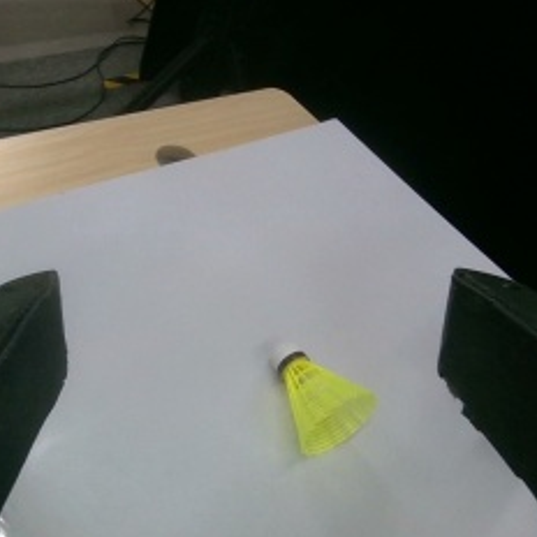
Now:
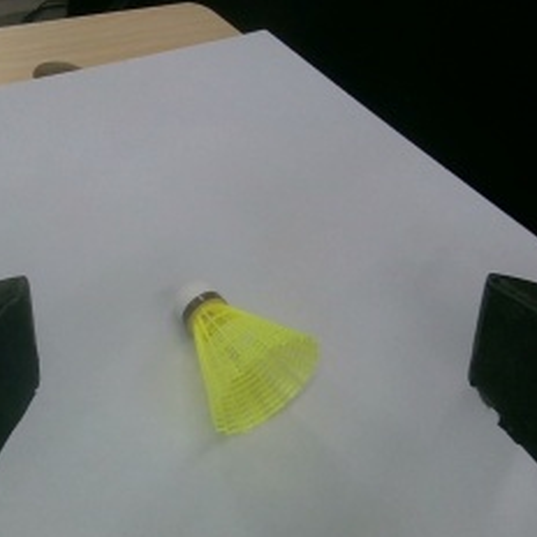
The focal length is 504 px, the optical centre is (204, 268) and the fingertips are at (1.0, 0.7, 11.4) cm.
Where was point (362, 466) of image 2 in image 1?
[400, 488]
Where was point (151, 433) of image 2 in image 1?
[254, 450]
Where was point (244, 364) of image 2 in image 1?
[323, 408]
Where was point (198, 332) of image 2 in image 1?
[290, 381]
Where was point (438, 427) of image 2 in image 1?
[457, 463]
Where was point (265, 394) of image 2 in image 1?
[333, 429]
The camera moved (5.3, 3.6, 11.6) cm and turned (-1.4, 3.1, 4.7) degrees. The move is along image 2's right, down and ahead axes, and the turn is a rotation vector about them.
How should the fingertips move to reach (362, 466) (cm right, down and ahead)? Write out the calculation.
Same point in image 1: (400, 488)
Lens distortion: small
Corrected for the turn = (400, 488) rotated by (1.4, -3.1, -4.7) degrees = (384, 454)
Disparity in x = 384 − 362 = 22 px
Pixels from centre = 384 − 204 = 180 px
Depth = (focal length × move right − pixels from centre × move ahead) ÷ disparity = (504 × 5.3 − 180 × 11.6) ÷ 22 = (2671.2 − 2088) ÷ 22 = 583.2 ÷ 22 = 26.5 cm
Right of the camera = (x − centre x) × depth ÷ focal length = (362 − 204) × 26.5 ÷ 504 = 8.3 cm
Down from the camera = (y − centre y) × depth ÷ focal length = (466 − 268) × 26.5 ÷ 504 = 10.4 cm
Offset = (right, down, depth) − fingertips = (8.3, 10.4, 26.5) − (1.0, 0.7, 11.4) = (7.3, 9.7, 15.1) cm
Between the fingers? no
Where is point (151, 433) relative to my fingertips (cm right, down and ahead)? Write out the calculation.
Same point in image 1: (254, 450)
Lens distortion: small
Corrected for the turn = (254, 450) rotated by (1.4, -3.1, -4.7) degrees = (240, 432)
Disparity in x = 240 − 151 = 89 px
Pixels from centre = 240 − 204 = 36 px
Depth = (focal length × move right − pixels from centre × move ahead) ÷ disparity = (504 × 5.3 − 36 × 11.6) ÷ 89 = (2671.2 − 417.6) ÷ 89 = 2253.6 ÷ 89 = 25.3 cm
Right of the camera = (x − centre x) × depth ÷ focal length = (151 − 204) × 25.3 ÷ 504 = -2.7 cm
Down from the camera = (y − centre y) × depth ÷ focal length = (433 − 268) × 25.3 ÷ 504 = 8.3 cm
Offset = (right, down, depth) − fingertips = (-2.7, 8.3, 25.3) − (1.0, 0.7, 11.4) = (-3.7, 7.6, 13.9) cm
Between the fingers? no
